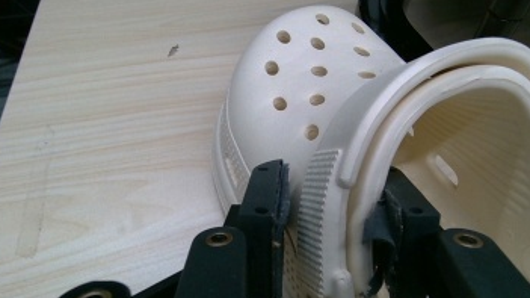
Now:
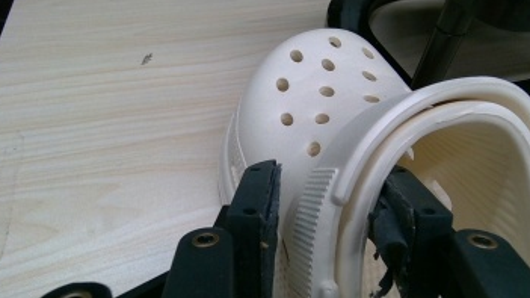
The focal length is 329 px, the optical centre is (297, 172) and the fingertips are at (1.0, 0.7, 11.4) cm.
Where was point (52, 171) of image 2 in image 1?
[81, 167]
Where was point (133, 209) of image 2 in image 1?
[162, 206]
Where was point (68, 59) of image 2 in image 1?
[95, 52]
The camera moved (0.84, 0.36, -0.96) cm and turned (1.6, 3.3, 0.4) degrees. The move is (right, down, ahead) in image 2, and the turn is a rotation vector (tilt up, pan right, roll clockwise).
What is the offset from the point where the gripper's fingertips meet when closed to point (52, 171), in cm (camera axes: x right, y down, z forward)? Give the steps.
Same point in image 1: (81, 167)
Lens distortion: small
Corrected for the turn = (81, 167) rotated by (-1.6, -3.3, -0.4) degrees = (53, 178)
Disparity in y = 178 - 171 = 7 px, too small to triangulate
Estimated depth ~ 19.3 cm
Right of the camera ~ -14.6 cm
Down from the camera ~ -0.1 cm
Offset = (right, down, depth) - fingertips = (-14.6, -0.1, 19.3) - (1.0, 0.7, 11.4) = (-15.6, -0.8, 7.9) cm
Would closing now pinch that exact spot? no
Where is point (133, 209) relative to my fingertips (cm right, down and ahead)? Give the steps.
Same point in image 1: (162, 206)
Lens distortion: small
Corrected for the turn = (162, 206) rotated by (-1.6, -3.3, -0.4) degrees = (139, 217)
Disparity in y = 217 - 209 = 8 px, too small to triangulate
Estimated depth ~ 18.2 cm
Right of the camera = (x - centre x) * depth / focal length = (133 - 297) * 18.2 / 329 = -9.1 cm
Down from the camera = (y - centre y) * depth / focal length = (209 - 172) * 18.2 / 329 = 2.0 cm
Offset = (right, down, depth) - fingertips = (-9.1, 2.0, 18.2) - (1.0, 0.7, 11.4) = (-10.1, 1.3, 6.8) cm
Would closing now pinch that exact spot? no
